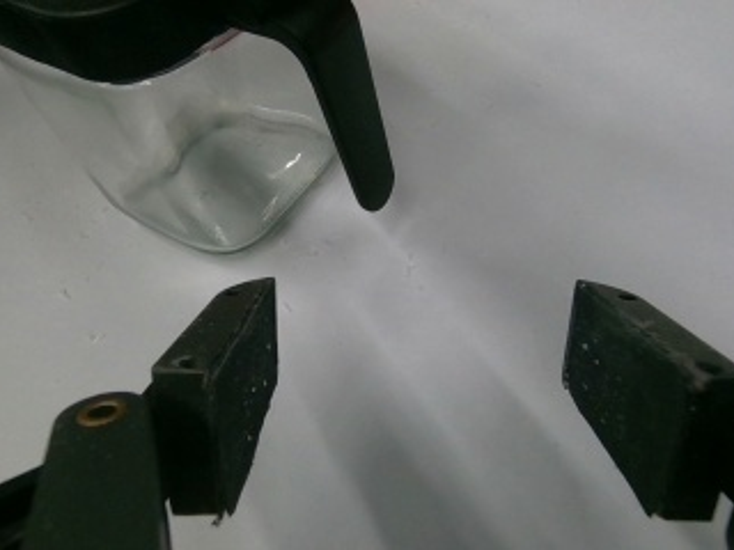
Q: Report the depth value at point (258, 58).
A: about 22.6 cm
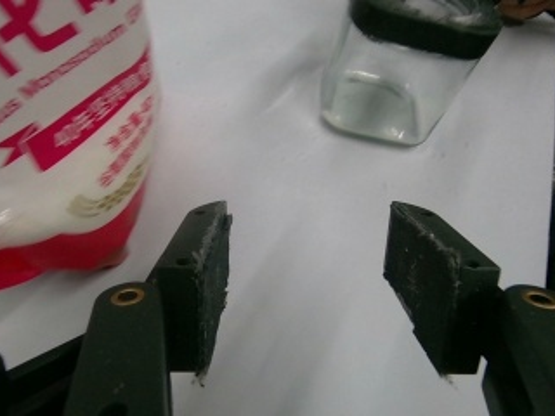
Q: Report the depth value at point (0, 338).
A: about 14.2 cm
